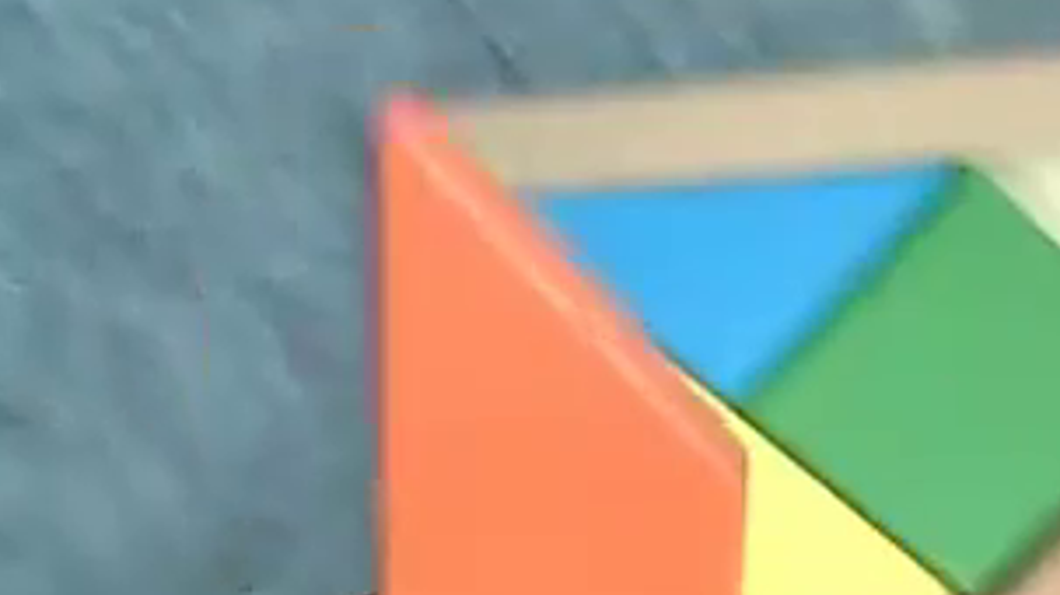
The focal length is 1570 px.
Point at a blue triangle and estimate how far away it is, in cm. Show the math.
Position in the image: (732, 271)
Edge pixels: (744, 182), (758, 384)
Size in the image = sqrt((758 - 744)**2 + (384 - 182)**2) = 202 px
Real size ~ 2.2 cm
Distance = focal length * real size / size in the image = 1570 * 2.2 / 202 = 17.1 cm
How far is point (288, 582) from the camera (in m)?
0.19
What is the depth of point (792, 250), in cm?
16.8
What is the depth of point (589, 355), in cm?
10.9
